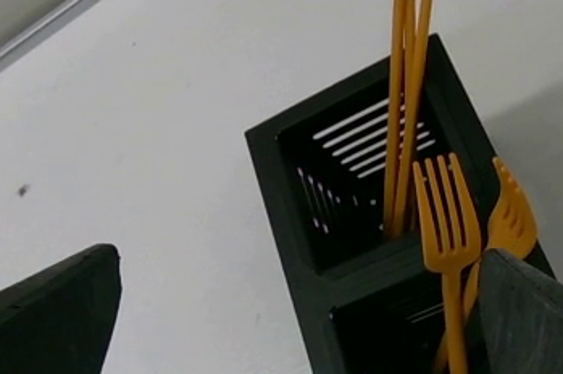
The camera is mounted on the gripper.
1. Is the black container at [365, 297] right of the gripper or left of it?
right
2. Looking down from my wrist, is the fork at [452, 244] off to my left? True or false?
false
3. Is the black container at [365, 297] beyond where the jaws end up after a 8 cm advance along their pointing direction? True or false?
false
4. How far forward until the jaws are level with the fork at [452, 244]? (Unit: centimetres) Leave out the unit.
5.8
